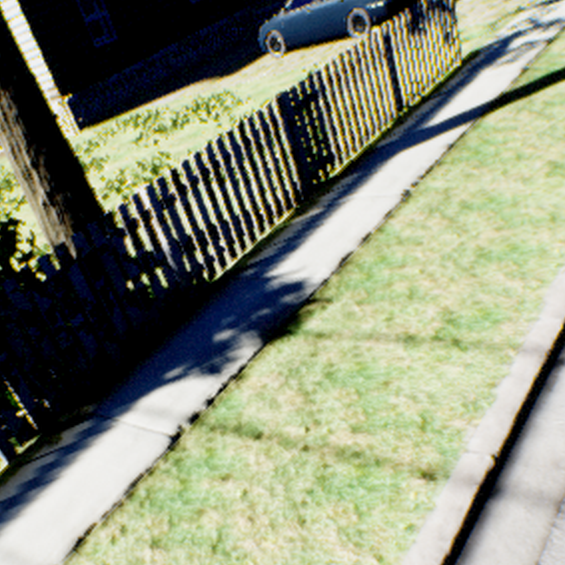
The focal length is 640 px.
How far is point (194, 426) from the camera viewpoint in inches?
179

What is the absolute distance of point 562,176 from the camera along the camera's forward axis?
6.42 m

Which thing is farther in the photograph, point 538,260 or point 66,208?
point 66,208

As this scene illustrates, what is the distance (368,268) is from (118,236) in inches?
90.4

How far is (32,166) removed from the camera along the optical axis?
7.13 meters

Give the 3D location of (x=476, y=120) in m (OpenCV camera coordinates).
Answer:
(2.37, -1.95, 8.67)

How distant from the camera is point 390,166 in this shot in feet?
26.9

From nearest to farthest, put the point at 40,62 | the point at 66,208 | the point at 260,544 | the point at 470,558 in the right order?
the point at 470,558 → the point at 260,544 → the point at 66,208 → the point at 40,62

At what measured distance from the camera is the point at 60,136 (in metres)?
7.28

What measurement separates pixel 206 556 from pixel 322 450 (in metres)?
0.98

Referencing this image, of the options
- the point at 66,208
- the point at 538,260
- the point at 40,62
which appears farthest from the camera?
the point at 40,62

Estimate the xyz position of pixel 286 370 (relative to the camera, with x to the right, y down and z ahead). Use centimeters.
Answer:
(2, 69, 486)

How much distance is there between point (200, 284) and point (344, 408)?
293cm

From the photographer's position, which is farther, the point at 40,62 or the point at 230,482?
the point at 40,62

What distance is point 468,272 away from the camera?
536 centimetres

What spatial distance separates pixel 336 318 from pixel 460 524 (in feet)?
7.79

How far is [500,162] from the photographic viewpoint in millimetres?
7191

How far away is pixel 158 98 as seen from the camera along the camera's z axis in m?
21.2

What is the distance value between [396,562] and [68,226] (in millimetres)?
5718

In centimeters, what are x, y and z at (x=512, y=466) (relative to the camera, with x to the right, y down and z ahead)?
(126, 104, 358)

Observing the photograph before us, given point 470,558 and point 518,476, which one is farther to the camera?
point 518,476

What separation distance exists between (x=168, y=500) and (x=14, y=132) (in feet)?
15.9

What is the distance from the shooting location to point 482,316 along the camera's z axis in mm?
4750
